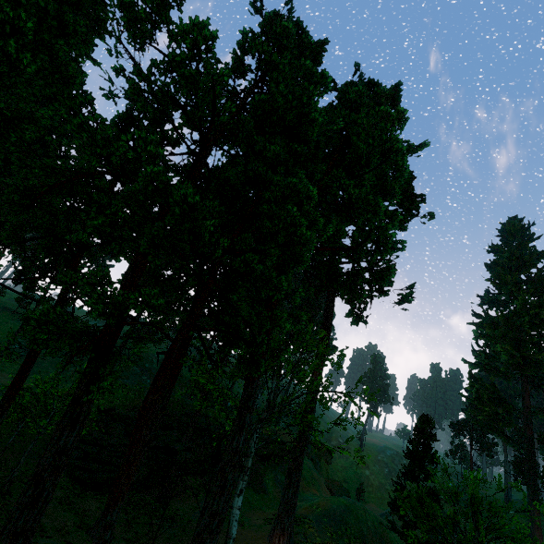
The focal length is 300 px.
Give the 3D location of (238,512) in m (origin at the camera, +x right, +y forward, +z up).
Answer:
(-2.06, 18.23, -14.81)

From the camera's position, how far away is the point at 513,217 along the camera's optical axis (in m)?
72.6

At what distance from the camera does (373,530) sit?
3236 cm

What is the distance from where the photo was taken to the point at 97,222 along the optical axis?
10.1m

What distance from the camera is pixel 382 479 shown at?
6387cm

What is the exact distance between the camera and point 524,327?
56416 millimetres

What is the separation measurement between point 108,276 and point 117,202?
304 centimetres

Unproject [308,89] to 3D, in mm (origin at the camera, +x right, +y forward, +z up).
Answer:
(1878, 15465, 9575)

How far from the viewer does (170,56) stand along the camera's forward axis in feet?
40.9

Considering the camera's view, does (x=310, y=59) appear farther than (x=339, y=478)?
No

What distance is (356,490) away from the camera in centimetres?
5327

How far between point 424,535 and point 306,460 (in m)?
32.6

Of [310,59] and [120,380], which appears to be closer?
[310,59]

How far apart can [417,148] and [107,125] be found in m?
19.0

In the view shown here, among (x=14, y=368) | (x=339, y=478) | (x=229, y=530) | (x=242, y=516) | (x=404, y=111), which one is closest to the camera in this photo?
(x=229, y=530)

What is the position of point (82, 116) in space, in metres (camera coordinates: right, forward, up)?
(-7.02, 10.90, 5.76)

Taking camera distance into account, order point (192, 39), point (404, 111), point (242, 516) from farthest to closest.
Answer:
1. point (242, 516)
2. point (404, 111)
3. point (192, 39)

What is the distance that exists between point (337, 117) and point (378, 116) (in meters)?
4.89

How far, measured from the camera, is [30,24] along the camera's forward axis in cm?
828

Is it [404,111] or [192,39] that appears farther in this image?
[404,111]

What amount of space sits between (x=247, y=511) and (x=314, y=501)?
7274mm

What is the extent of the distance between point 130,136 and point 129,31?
470 centimetres

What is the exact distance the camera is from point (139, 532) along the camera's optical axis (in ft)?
66.9
